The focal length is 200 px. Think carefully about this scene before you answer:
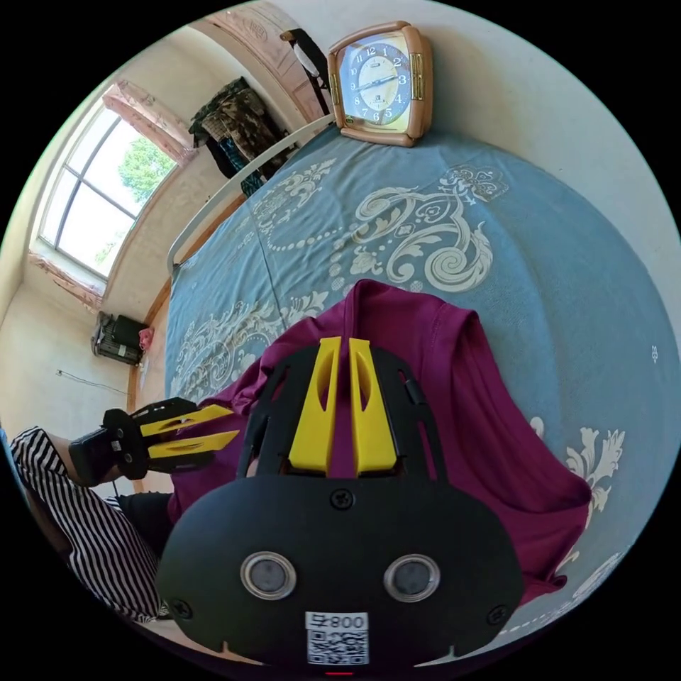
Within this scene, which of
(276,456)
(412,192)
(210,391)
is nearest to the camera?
(276,456)

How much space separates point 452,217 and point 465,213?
2.4cm

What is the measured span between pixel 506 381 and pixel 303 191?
1.887 ft

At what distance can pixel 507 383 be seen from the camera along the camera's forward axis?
156 mm

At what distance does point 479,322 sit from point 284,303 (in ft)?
0.913

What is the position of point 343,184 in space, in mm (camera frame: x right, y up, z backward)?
(12, 359, -358)

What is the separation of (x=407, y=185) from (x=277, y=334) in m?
0.355

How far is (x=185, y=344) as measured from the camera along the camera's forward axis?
449 mm

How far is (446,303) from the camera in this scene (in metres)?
0.187

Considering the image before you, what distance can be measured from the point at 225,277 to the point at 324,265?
30.8 centimetres

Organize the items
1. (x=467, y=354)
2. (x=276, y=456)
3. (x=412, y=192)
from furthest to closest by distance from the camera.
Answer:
(x=412, y=192) > (x=467, y=354) > (x=276, y=456)

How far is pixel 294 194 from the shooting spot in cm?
43.8

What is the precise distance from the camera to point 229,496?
1.66 inches

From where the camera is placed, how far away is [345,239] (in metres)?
0.302

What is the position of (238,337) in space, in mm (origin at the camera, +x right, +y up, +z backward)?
(-187, 18, -348)

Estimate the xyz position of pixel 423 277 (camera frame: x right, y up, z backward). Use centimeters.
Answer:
(10.6, 8.6, -22.8)

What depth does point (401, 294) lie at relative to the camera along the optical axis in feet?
0.699

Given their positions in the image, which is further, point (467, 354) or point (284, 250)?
point (284, 250)

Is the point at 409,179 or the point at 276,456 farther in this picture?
the point at 409,179

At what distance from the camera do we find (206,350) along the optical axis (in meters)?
0.386

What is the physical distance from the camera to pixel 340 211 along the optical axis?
333 millimetres

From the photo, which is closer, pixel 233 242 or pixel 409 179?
pixel 409 179

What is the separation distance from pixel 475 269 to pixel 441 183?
0.201 metres
